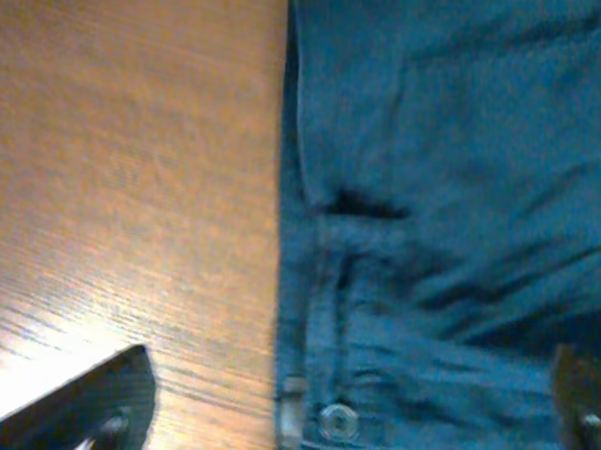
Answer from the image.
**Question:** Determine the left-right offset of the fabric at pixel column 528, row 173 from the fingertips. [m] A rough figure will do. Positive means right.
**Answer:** 0.08

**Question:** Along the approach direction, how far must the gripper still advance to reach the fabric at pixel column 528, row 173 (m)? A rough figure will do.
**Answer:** 0.11

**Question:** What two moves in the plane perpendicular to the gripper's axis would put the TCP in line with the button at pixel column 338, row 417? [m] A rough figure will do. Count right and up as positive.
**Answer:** -0.01, -0.11

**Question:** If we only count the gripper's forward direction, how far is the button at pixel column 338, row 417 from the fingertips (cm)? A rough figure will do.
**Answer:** 8

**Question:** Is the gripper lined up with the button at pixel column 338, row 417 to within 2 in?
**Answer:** no

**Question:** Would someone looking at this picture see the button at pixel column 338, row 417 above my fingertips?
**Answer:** no

